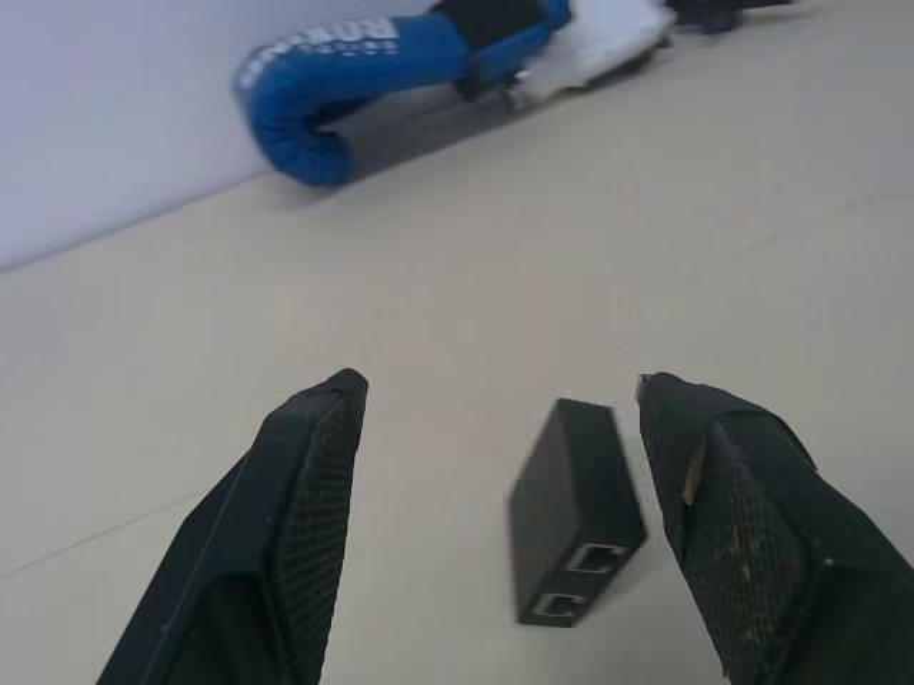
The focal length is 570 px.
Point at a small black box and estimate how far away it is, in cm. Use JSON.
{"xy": [573, 505], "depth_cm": 14.3}
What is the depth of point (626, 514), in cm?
14.1
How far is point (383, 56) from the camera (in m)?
0.431
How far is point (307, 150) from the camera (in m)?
0.465
